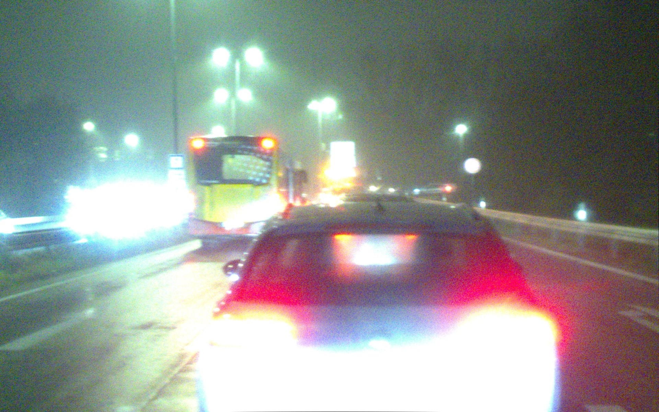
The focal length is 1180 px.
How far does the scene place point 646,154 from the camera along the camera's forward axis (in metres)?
47.3

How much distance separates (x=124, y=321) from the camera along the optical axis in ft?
46.5

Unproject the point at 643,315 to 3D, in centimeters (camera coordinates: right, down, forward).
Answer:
(399, 142, 1487)

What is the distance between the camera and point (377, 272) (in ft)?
16.9

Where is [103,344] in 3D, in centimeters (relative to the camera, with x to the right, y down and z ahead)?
(-231, 146, 1212)

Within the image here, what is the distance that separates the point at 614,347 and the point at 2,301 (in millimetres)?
8808

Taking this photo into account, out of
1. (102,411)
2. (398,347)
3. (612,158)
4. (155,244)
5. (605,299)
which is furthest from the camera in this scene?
(612,158)

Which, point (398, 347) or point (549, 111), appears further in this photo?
point (549, 111)

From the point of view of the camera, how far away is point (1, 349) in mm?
11501

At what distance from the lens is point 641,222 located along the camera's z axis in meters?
42.6

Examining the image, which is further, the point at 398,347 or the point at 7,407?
the point at 7,407

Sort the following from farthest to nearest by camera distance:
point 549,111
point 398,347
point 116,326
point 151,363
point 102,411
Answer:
point 549,111, point 116,326, point 151,363, point 102,411, point 398,347

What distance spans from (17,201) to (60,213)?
266 centimetres

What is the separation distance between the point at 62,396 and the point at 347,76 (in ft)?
15.7

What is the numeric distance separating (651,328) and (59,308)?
25.3 feet

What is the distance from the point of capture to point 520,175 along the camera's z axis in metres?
72.8

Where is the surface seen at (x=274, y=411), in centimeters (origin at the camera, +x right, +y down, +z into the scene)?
(-23, 90, 508)

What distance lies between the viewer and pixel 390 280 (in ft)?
17.0

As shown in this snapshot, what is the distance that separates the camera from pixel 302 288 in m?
5.14

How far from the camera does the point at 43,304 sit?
16.4 meters

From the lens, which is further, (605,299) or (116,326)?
(605,299)

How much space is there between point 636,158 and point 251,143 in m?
21.4

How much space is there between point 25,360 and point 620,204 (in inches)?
1433
